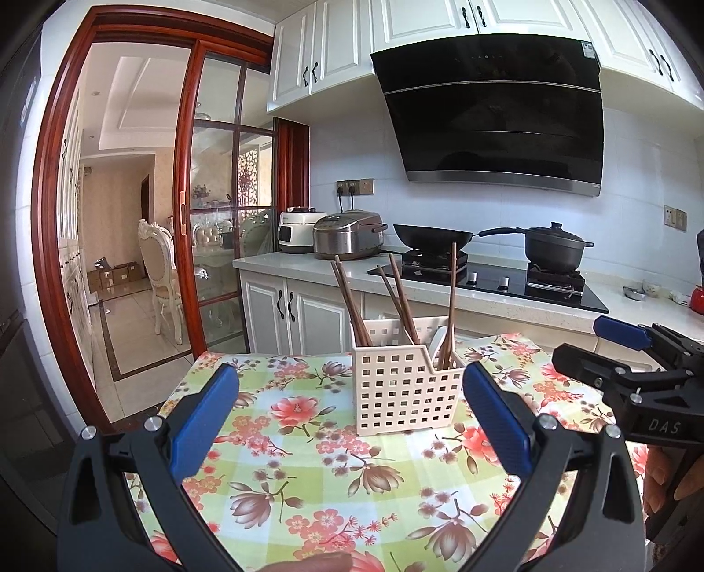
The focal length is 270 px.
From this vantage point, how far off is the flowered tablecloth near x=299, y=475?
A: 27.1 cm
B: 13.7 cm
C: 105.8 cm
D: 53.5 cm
A
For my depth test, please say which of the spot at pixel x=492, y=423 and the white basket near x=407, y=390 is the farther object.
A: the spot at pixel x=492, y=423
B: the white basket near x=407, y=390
B
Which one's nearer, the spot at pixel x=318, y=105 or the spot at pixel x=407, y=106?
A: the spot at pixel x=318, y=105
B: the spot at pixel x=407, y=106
B
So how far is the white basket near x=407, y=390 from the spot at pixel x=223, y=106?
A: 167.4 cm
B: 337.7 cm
A
